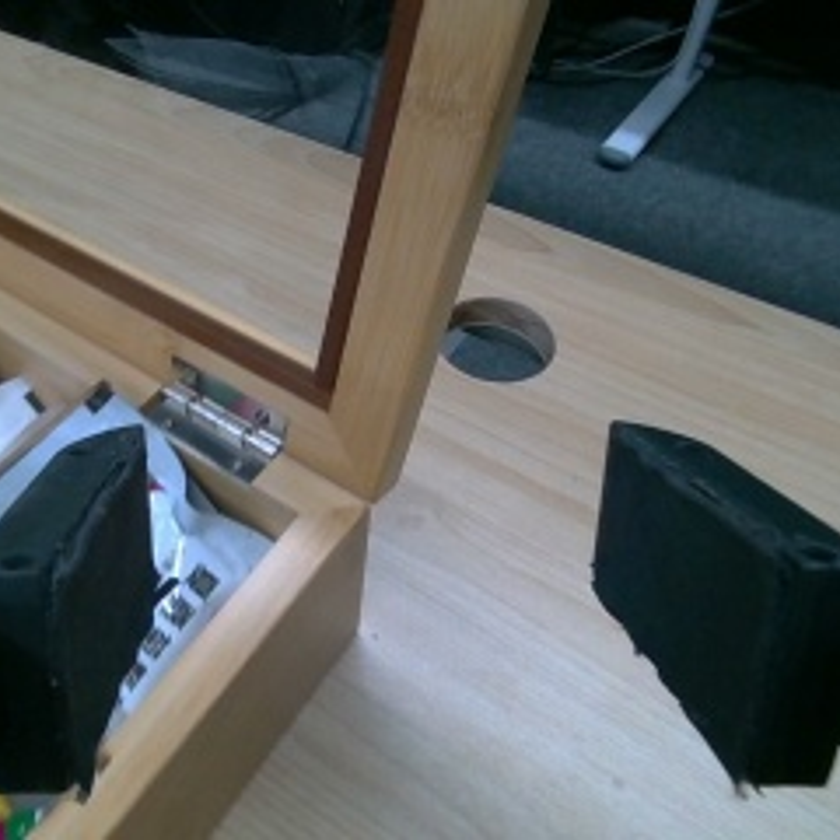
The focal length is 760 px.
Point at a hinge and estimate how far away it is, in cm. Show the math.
Location: (211, 418)
Edges: (199, 450), (235, 390)
Size in the image = √((235 - 199)² + (450 - 390)²) = 70 px
True size ≈ 1.8 cm
Depth = focal length × true size / size in the image = 760 × 1.8 / 70 = 19.5 cm
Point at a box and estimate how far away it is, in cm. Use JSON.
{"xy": [71, 309], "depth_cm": 22.0}
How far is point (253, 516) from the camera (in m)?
0.198
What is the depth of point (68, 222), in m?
0.373
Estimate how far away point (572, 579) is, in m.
0.251
